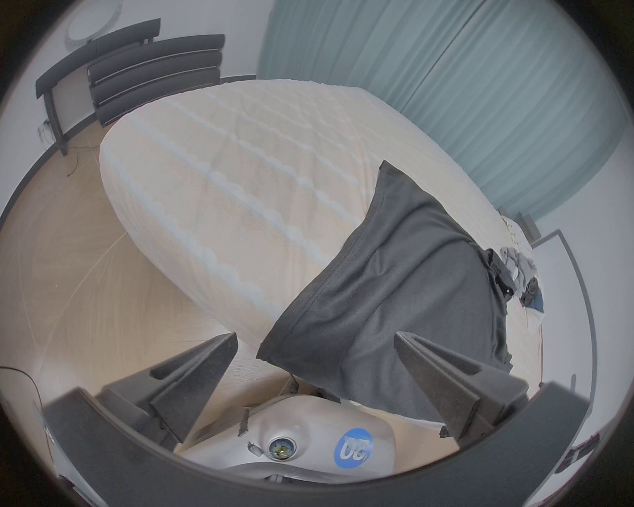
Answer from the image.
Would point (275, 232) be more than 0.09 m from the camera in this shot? yep
